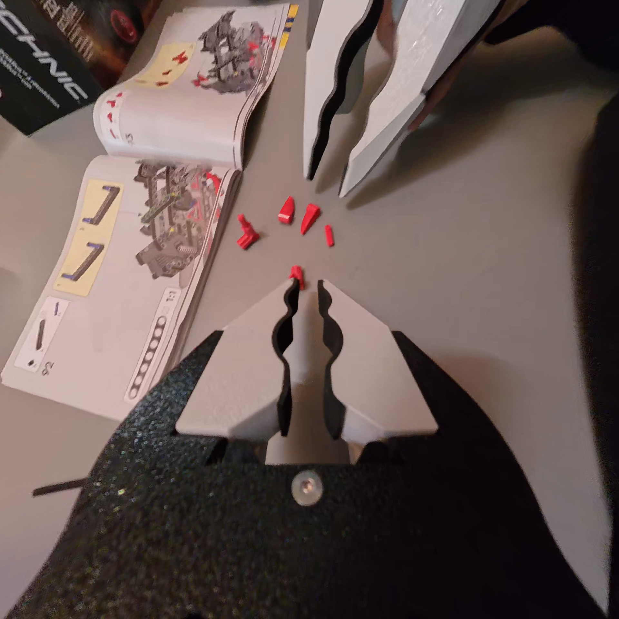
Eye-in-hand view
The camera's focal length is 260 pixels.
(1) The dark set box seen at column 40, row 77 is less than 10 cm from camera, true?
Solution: No.
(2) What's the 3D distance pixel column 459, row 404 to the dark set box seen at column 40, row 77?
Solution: Just about 39 cm.
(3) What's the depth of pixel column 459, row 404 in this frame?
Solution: The depth is 7 cm.
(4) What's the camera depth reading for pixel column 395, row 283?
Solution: It's about 17 cm away.
